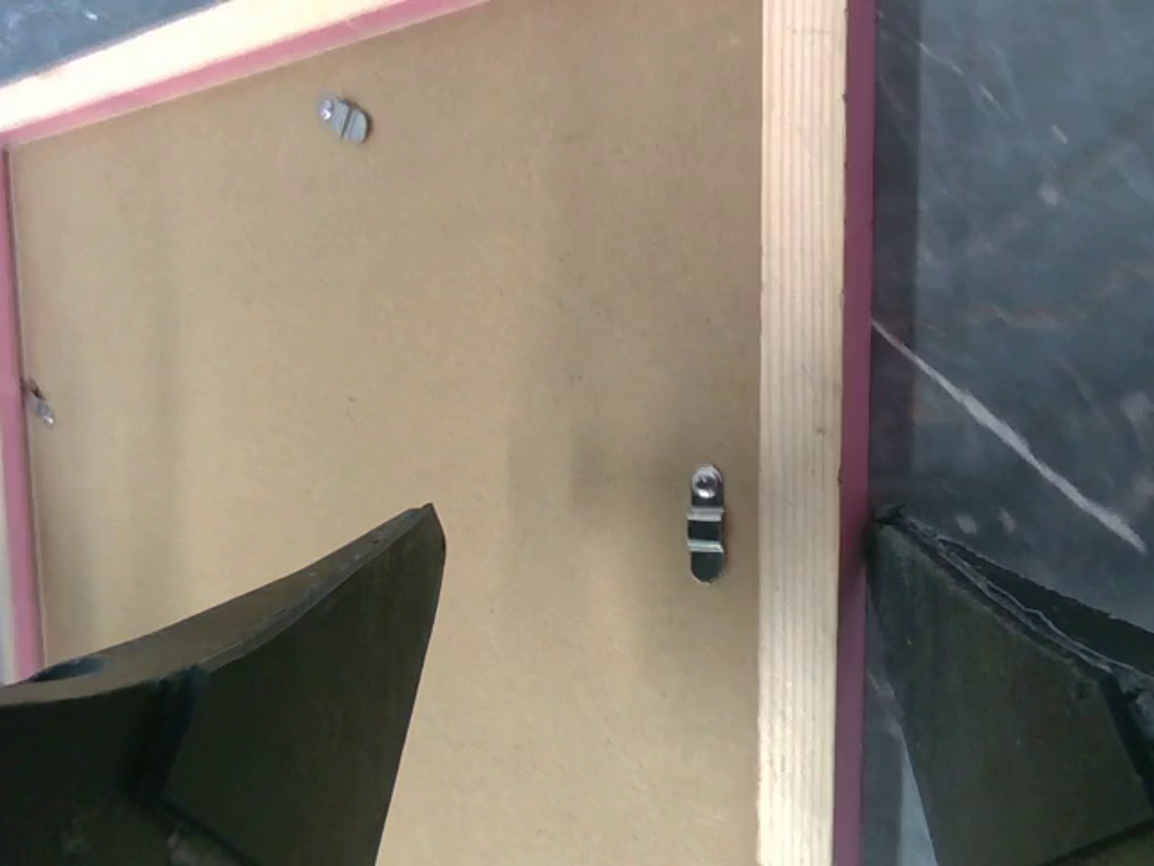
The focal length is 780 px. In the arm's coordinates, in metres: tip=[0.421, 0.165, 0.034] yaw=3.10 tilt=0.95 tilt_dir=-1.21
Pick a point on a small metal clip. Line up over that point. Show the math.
Small metal clip: at (709, 491)
Spot straight below the gripper: (692, 511)
Error right in the picture ≈ 0.004 m
Error up in the picture ≈ 0.004 m
Picture right, in the arm's axes = (cos(yaw), sin(yaw)) = (cos(3.10), sin(3.10)) = (-0.999, 0.042)
Picture up, in the arm's axes = (-sin(yaw), cos(yaw)) = (-0.042, -0.999)
Move = error right * picture right + error up * picture up = 0.004 * (-0.999, 0.042) + 0.004 * (-0.042, -0.999) = (-0.004, -0.004) m
New position = tip + move = (0.421, 0.165) + (-0.004, -0.004) = (0.417, 0.161) m
Length of the move = sqrt((-0.004)^2 + (-0.004)^2) = 0.006 m
Lined up already (within 0.02 m)? 0.006 < 0.02, so yes
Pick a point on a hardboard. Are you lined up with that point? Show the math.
Hardboard: at (352, 332)
Spot straight below the gripper: (692, 511)
Error right in the picture ≈ -0.104 m
Error up in the picture ≈ 0.042 m
Picture right, in the arm's axes = (cos(yaw), sin(yaw)) = (cos(3.10), sin(3.10)) = (-0.999, 0.042)
Picture up, in the arm's axes = (-sin(yaw), cos(yaw)) = (-0.042, -0.999)
Move = error right * picture right + error up * picture up = -0.104 * (-0.999, 0.042) + 0.042 * (-0.042, -0.999) = (0.102, -0.046) m
New position = tip + move = (0.421, 0.165) + (0.102, -0.046) = (0.523, 0.119) m
Length of the move = sqrt(0.102^2 + (-0.046)^2) = 0.112 m
Lined up (within 0.02 m)? 0.112 >= 0.02, so no
